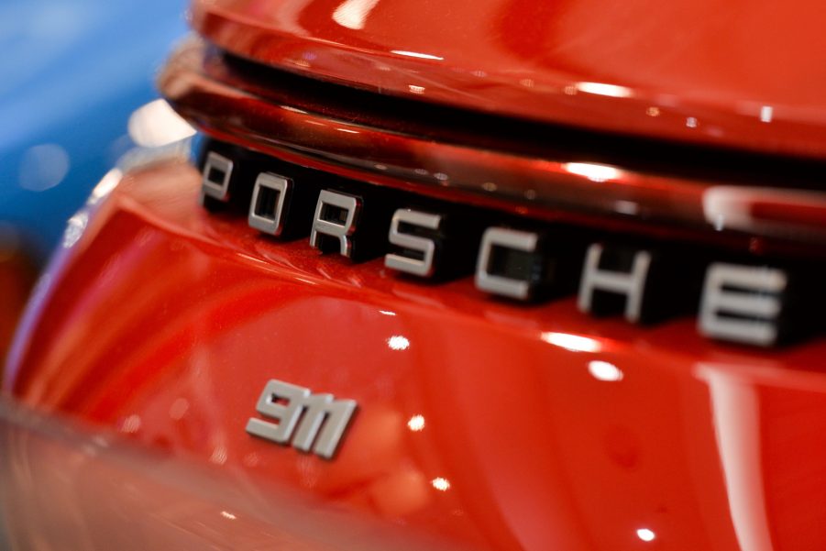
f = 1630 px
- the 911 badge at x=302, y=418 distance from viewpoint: 105.6 centimeters
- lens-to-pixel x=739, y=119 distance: 90.3 centimeters
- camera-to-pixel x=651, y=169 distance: 94.3 centimeters
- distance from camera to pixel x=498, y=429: 98.9 centimeters
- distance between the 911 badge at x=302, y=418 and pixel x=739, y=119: 34.6 centimeters
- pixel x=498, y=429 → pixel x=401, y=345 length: 8.9 centimeters
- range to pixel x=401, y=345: 103.3 centimeters
